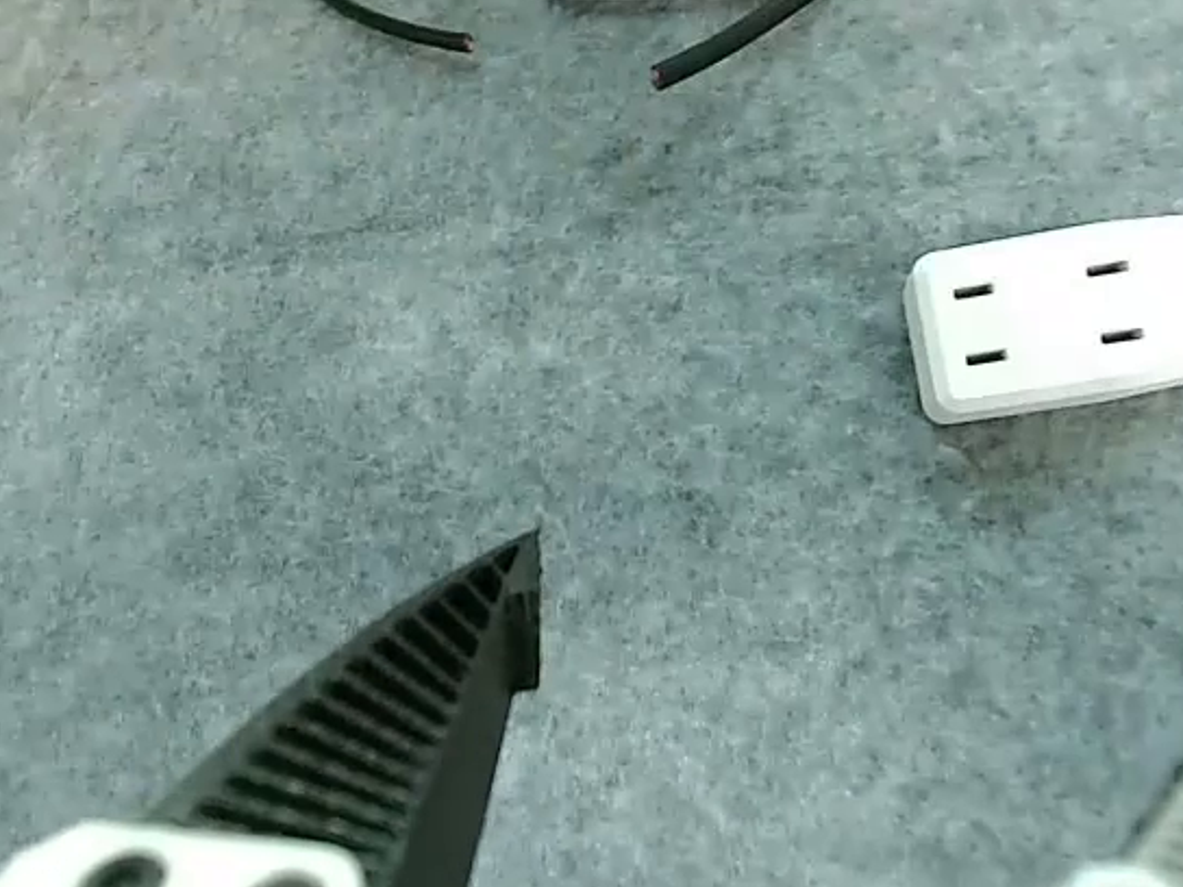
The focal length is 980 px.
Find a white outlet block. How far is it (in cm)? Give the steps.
Pixel: (1075, 314)
Edge pixels: (1078, 227), (1108, 398)
Size in the image = sqrt((1108 - 1078)^2 + (398 - 227)^2) = 174 px
True size ≈ 3.0 cm
Depth = focal length * true size / size in the image = 980 * 3.0 / 174 = 16.9 cm
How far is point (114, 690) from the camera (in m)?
0.228
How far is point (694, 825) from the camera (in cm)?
18.6
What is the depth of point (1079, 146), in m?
0.191
